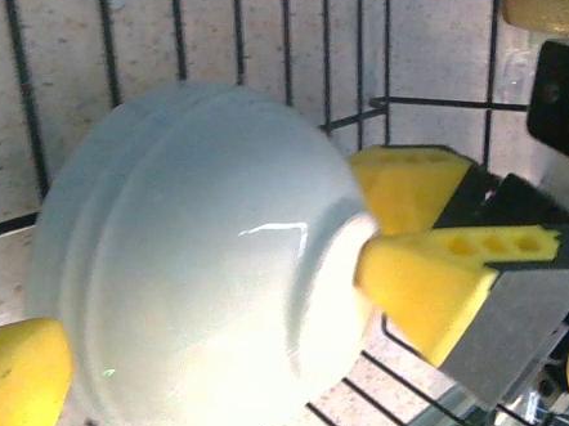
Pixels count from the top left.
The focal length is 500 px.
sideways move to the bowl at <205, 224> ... 2.8 cm left
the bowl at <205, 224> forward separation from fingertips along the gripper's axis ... 3.5 cm
